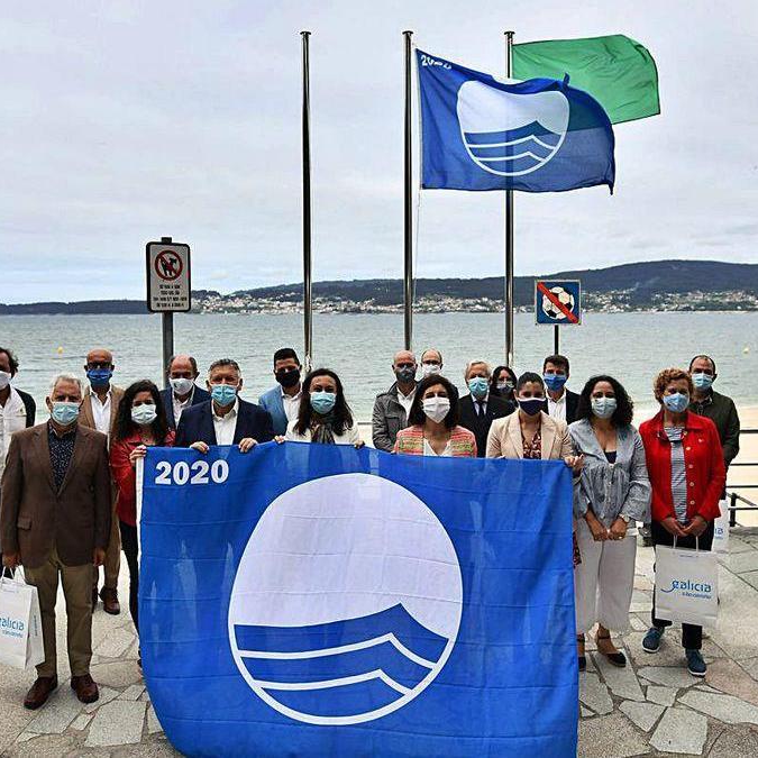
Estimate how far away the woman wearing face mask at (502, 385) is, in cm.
688.3
